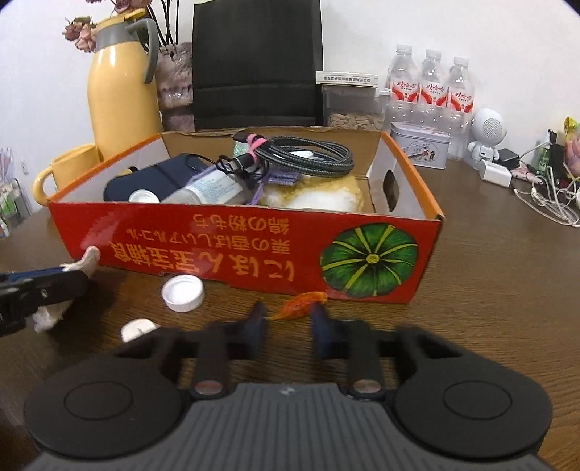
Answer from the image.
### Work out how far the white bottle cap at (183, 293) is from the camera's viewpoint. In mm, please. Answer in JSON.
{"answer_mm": 179}

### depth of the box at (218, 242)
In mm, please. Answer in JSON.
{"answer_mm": 167}

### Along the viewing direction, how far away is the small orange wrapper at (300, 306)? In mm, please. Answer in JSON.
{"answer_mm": 167}

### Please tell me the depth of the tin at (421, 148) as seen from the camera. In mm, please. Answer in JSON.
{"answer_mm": 407}

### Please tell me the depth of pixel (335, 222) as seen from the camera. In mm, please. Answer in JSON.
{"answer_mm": 144}

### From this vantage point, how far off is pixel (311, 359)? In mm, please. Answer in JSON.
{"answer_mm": 147}

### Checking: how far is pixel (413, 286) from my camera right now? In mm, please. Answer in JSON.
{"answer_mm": 164}

